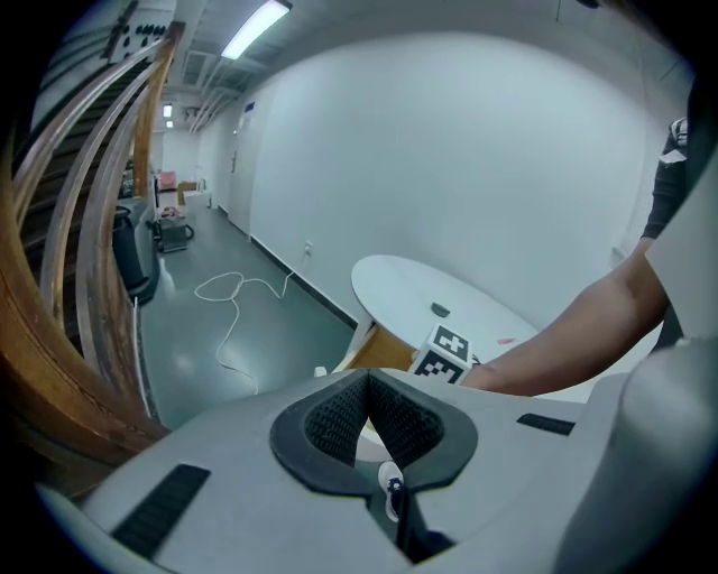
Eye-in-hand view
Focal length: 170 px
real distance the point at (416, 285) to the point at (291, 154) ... 1.53 m
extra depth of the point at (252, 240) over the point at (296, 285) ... 0.38 m
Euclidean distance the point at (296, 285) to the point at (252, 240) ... 1.05 m
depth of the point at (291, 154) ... 1.19 m
